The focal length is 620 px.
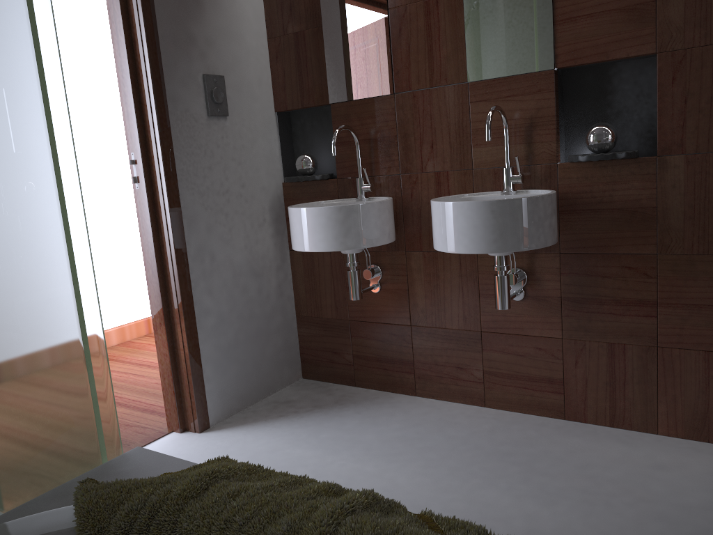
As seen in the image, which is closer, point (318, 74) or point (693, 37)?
point (693, 37)

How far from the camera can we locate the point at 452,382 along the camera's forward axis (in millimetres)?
2555

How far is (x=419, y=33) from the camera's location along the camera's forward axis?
235 centimetres

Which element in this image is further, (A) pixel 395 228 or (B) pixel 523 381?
(A) pixel 395 228

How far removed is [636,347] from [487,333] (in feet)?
1.78

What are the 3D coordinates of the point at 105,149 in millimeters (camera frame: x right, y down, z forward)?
(-1570, -738, 3862)

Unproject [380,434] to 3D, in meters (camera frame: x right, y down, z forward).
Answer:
(0.09, 0.63, 2.33)

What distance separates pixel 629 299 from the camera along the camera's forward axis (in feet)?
6.92

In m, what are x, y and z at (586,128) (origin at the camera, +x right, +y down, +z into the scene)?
(0.82, -0.49, 2.19)

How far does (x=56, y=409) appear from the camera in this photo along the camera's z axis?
1197 mm

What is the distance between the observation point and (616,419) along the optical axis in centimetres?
221

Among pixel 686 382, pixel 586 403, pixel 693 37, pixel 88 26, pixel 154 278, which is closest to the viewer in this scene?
pixel 693 37

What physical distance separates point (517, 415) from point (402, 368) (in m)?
0.53

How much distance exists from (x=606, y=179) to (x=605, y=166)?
1.6 inches

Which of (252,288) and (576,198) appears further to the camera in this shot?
(252,288)

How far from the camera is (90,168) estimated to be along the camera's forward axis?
3.78m

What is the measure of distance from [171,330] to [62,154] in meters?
1.34

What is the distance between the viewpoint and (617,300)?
2129mm

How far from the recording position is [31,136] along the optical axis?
1147mm

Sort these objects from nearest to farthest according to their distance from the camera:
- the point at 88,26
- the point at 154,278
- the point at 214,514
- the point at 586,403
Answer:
the point at 214,514 < the point at 586,403 < the point at 154,278 < the point at 88,26

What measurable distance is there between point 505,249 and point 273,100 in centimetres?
140

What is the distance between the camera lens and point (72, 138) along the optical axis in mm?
1213

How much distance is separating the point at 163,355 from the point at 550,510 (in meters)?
1.53
